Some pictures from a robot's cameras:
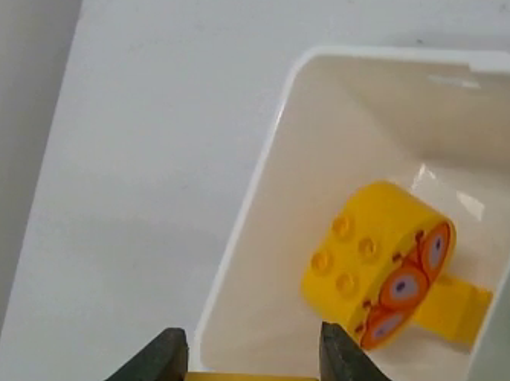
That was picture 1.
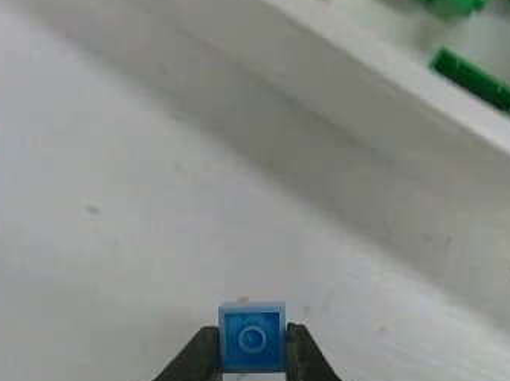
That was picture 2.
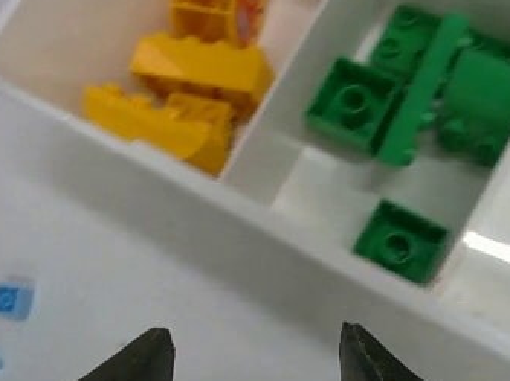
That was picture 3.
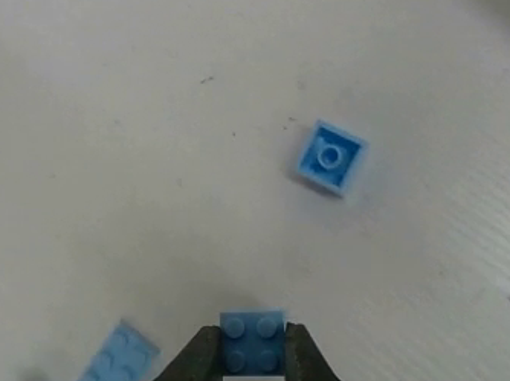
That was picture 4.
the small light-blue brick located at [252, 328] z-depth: 14.3 cm
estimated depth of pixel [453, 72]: 17.3 cm
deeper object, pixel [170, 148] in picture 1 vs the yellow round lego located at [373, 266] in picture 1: Pixel [170, 148] in picture 1
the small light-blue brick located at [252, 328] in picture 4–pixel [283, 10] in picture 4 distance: 9.8 cm
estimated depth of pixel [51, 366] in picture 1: 50.9 cm
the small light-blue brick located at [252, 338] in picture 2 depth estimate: 14.3 cm
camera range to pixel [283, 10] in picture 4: 18.7 cm
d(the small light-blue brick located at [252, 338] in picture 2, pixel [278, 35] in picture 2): 7.9 cm
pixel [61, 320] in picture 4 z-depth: 18.8 cm
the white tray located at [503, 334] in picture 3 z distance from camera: 16.0 cm
